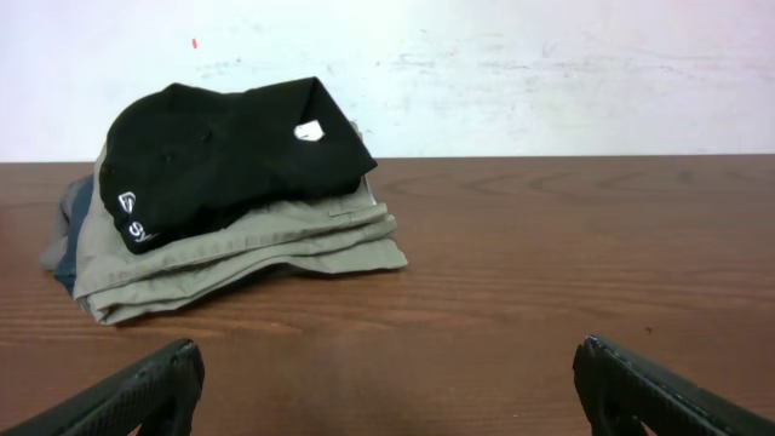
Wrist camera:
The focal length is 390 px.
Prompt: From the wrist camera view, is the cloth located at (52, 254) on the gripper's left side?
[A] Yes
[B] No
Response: A

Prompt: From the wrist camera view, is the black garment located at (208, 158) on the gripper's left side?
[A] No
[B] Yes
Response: B

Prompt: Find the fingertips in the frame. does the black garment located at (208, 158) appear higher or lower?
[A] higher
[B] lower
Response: A

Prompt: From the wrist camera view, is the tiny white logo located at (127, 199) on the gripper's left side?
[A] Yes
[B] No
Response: A

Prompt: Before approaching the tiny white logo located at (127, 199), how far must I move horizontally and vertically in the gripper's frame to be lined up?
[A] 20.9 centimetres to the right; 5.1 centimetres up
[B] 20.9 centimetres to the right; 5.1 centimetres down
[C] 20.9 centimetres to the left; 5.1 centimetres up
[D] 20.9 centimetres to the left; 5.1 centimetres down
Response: D

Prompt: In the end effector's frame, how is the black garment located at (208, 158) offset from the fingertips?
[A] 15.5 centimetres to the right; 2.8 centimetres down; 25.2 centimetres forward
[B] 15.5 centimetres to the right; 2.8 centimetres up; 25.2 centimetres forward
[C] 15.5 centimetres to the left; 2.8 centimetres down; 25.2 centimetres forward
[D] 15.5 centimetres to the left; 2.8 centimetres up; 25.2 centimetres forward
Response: C

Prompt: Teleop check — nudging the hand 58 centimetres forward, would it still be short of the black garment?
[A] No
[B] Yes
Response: A

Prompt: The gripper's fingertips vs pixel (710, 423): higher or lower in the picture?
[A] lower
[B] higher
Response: B

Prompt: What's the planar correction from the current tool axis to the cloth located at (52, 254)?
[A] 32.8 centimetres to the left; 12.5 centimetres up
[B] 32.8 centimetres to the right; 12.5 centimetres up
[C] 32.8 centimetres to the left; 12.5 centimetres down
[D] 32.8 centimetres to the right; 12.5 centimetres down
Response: C

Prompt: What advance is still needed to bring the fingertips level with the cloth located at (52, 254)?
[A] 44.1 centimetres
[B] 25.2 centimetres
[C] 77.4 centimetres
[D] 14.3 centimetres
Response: B

